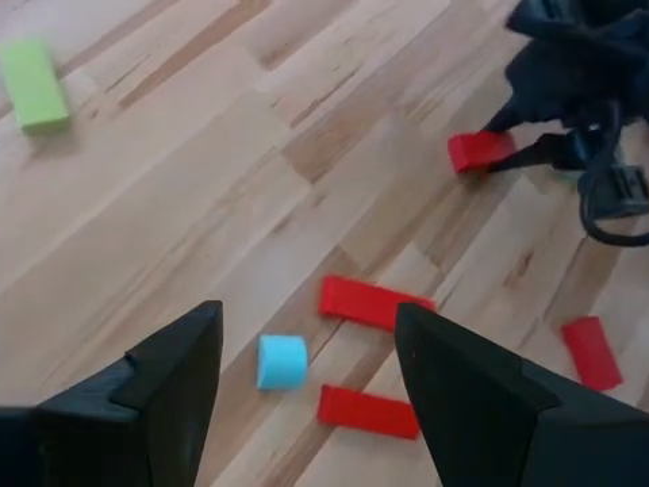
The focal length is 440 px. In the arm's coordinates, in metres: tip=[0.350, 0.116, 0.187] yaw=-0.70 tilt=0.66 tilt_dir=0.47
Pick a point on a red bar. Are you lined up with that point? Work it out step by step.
Red bar: at (357, 302)
Where the gripper would land if lowered vertically: (207, 346)
Error right in the image ≈ 0.106 m
Error up in the image ≈ 0.032 m
Image right, in the arm's axes = (cos(yaw), sin(yaw)) = (cos(-0.70), sin(-0.70)) = (0.765, -0.644)
Image up, in the arm's axes = (-sin(yaw), cos(yaw)) = (0.644, 0.765)
Move = error right × image right + error up × image up = 0.106 × (0.765, -0.644) + 0.032 × (0.644, 0.765) = (0.102, -0.044) m
New position = tip + move = (0.350, 0.116) + (0.102, -0.044) = (0.452, 0.072) m
Distance to move = √(0.102² + (-0.044)²) = 0.111 m
Lined up (within 0.02 m)? 0.111 ≥ 0.02, so no
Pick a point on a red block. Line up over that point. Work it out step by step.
Red block: at (353, 410)
Where the gripper would land if lowered vertically: (207, 346)
Error right in the image ≈ 0.100 m
Error up in the image ≈ -0.043 m
Image right, in the arm's axes = (cos(yaw), sin(yaw)) = (cos(-0.70), sin(-0.70)) = (0.765, -0.644)
Image up, in the arm's axes = (-sin(yaw), cos(yaw)) = (0.644, 0.765)
Move = error right × image right + error up × image up = 0.100 × (0.765, -0.644) + (-0.043) × (0.644, 0.765) = (0.049, -0.097) m
New position = tip + move = (0.350, 0.116) + (0.049, -0.097) = (0.399, 0.019) m
Distance to move = √(0.049² + (-0.097)²) = 0.109 m
Lined up already (within 0.02 m)? 0.109 ≥ 0.02, so no
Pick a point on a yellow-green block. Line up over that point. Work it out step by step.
Yellow-green block: at (33, 85)
Where the gripper would land if lowered vertically: (207, 346)
Error right in the image ≈ -0.122 m
Error up in the image ≈ 0.162 m
Image right, in the arm's axes = (cos(yaw), sin(yaw)) = (cos(-0.70), sin(-0.70)) = (0.765, -0.644)
Image up, in the arm's axes = (-sin(yaw), cos(yaw)) = (0.644, 0.765)
Move = error right × image right + error up × image up = -0.122 × (0.765, -0.644) + 0.162 × (0.644, 0.765) = (0.011, 0.202) m
New position = tip + move = (0.350, 0.116) + (0.011, 0.202) = (0.361, 0.318) m
Distance to move = √(0.011² + 0.202²) = 0.202 m
Lined up already (within 0.02 m)? 0.202 ≥ 0.02, so no
